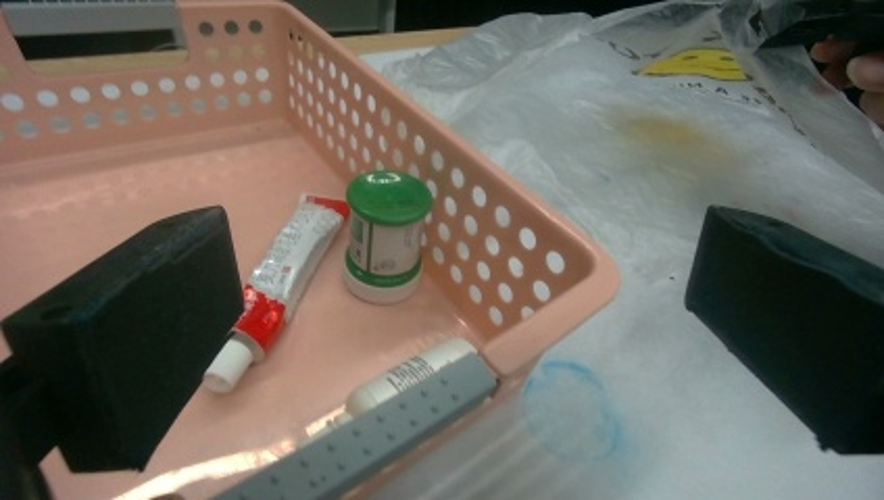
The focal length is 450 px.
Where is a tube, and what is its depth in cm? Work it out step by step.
Position in the image: (274, 288)
Endpoints: (248, 280), (294, 305)
Span in pixels = sqrt((294 - 248)^2 + (305 - 280)^2) = 52 px
Actual span ≈ 2.4 cm
Depth = focal length * actual span / span in pixels = 450 * 2.4 / 52 = 20.8 cm
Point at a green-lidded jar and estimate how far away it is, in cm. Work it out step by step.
Position in the image: (388, 194)
Endpoints: (387, 303), (390, 172)
Span in pixels = sqrt((390 - 387)^2 + (303 - 172)^2) = 131 px
Actual span ≈ 6.4 cm
Depth = focal length * actual span / span in pixels = 450 * 6.4 / 131 = 22.0 cm
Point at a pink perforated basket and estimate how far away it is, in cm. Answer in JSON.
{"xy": [240, 128], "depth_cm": 32.3}
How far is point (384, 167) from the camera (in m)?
0.25
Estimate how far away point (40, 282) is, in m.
0.21
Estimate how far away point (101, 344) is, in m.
0.05
